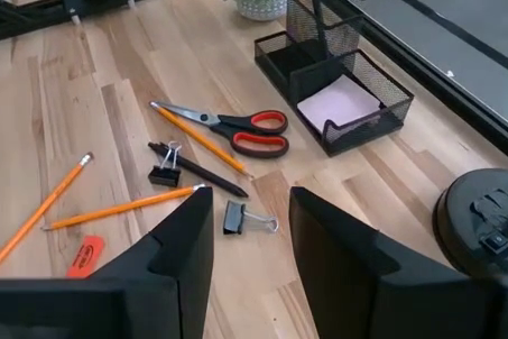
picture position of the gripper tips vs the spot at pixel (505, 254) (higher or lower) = higher
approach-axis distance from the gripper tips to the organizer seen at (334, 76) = 14.8 inches
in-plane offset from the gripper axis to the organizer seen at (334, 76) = 5.3 inches right, then 1.4 inches down
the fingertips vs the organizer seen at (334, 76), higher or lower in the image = lower
